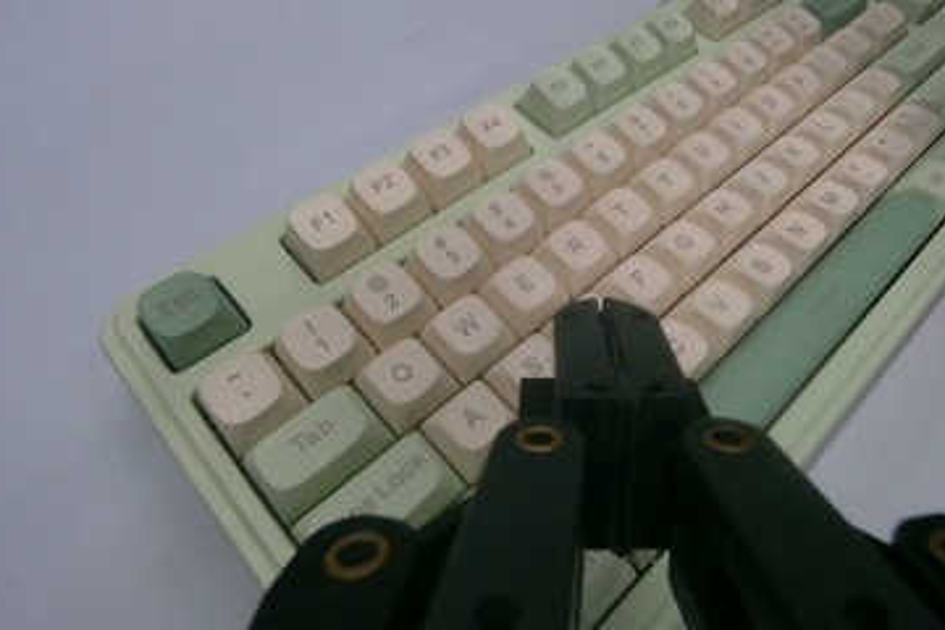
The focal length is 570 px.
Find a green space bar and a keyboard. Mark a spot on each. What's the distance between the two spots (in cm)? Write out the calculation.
Green space bar: at (754, 381), depth ≈ 13.7 cm
Keyboard: at (754, 164), depth ≈ 17.7 cm
Offset across the image ≈ 6.5 cm
Depth offset = 17.7 - 13.7 = 4.0 cm
Distance = √(offset across the image² + depth offset²) = √(6.5² + 4.0²) = 7.6 cm
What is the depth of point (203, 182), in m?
0.205
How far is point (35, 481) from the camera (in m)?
0.144
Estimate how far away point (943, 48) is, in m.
0.219
